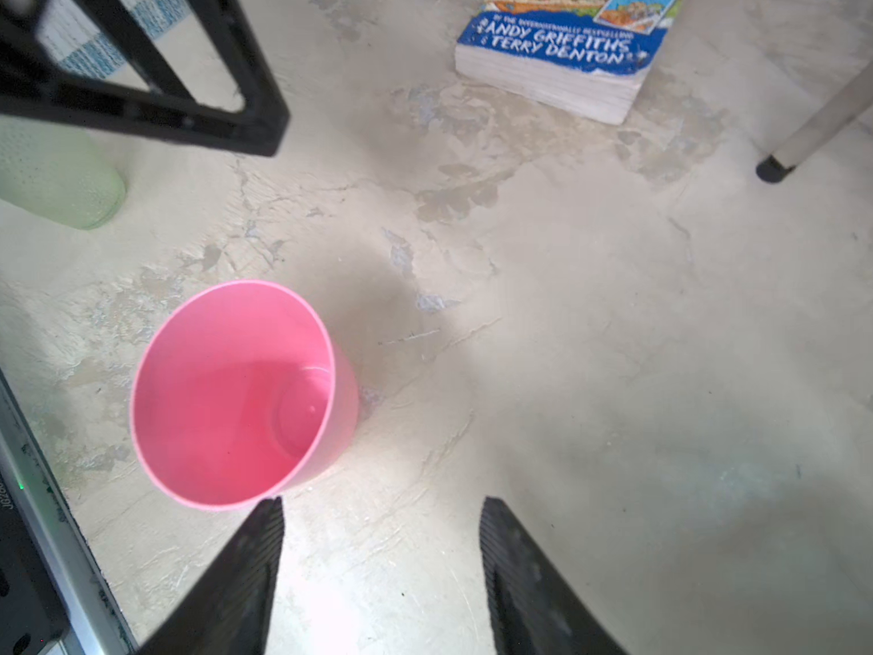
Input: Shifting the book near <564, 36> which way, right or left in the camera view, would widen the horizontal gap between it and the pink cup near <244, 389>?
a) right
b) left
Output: a
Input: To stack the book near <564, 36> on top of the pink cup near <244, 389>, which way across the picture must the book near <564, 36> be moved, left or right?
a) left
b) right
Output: a
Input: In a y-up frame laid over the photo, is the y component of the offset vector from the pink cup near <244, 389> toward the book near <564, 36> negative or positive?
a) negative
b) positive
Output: b
